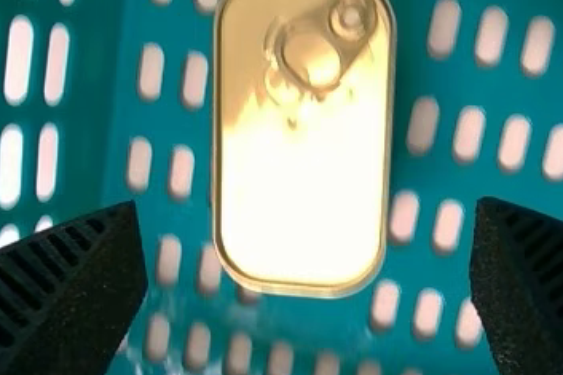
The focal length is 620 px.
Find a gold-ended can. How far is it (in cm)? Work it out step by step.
Pixel: (305, 35)
Edges: (214, 130), (390, 132)
Apparent size = √((390 − 214)² + (132 − 130)²) = 176 px
True size ≈ 5.8 cm
Distance from the camera = focal length × true size ÷ apparent size = 620 × 5.8 ÷ 176 = 20.4 cm
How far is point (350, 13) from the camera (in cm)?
19.7
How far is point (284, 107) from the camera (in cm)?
20.4
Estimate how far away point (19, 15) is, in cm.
20.8
